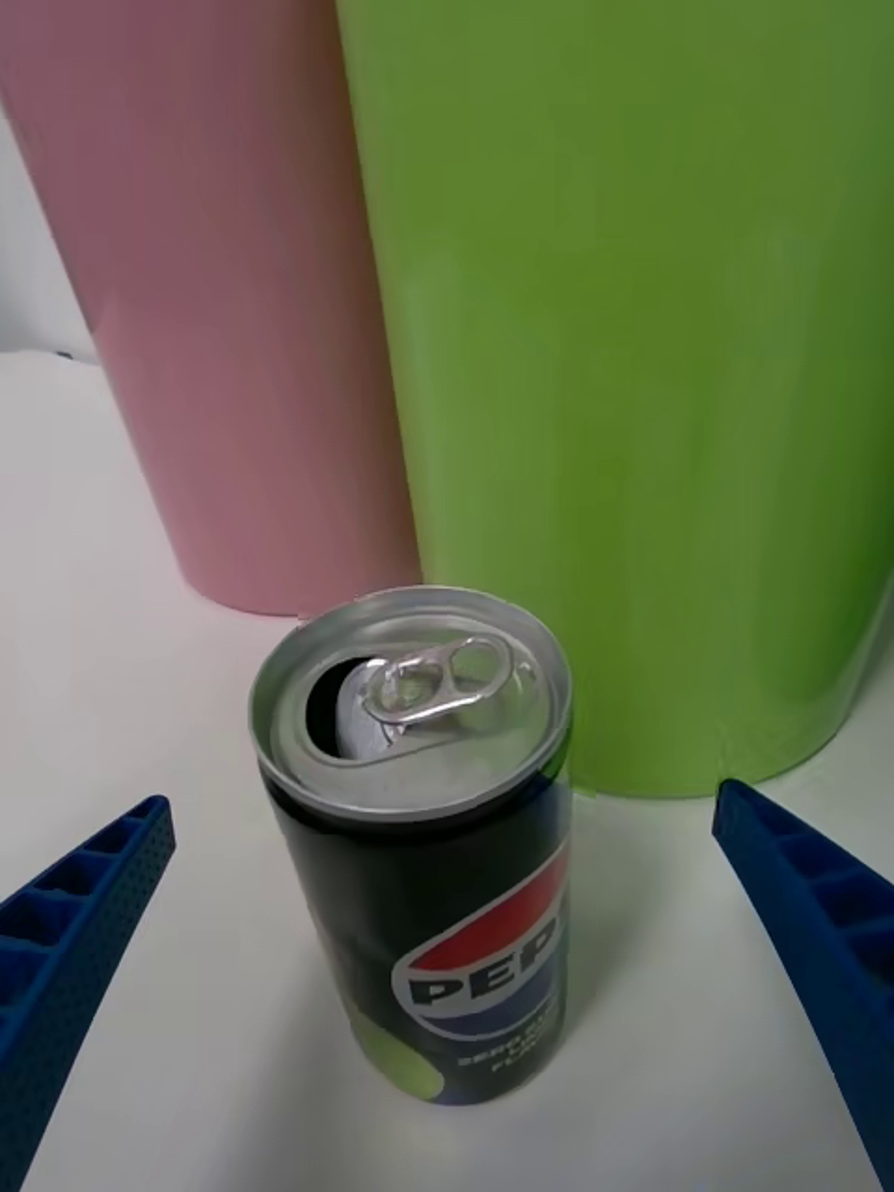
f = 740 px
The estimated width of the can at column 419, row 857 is 4.7 centimeters.
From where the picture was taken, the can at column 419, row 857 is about 10.2 centimeters away.
